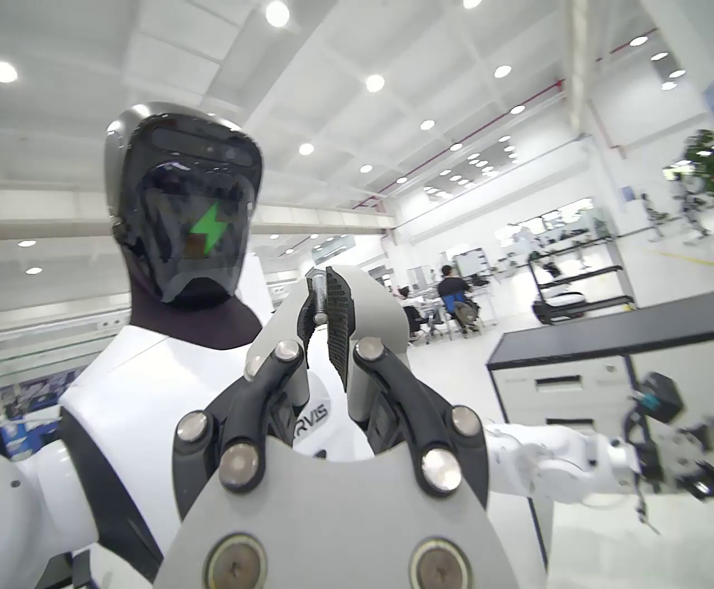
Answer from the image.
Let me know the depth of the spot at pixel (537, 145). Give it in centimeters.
Approx. 553.3cm

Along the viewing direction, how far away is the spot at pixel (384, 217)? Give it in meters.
Approx. 7.617m

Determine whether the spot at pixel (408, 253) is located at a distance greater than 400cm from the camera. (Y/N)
Y

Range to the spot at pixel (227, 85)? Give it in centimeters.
Approx. 342.5cm

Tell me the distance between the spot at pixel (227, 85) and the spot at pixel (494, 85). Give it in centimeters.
Approx. 443.8cm

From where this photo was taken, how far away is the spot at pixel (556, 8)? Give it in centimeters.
Approx. 340.6cm

